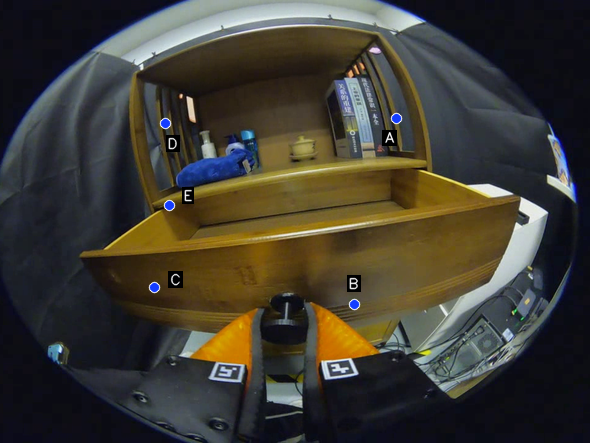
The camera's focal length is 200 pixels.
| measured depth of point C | 16 centimeters. |
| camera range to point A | 37 centimeters. |
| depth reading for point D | 39 centimeters. |
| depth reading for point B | 16 centimeters. |
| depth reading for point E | 34 centimeters. |
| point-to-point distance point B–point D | 60 centimeters. |
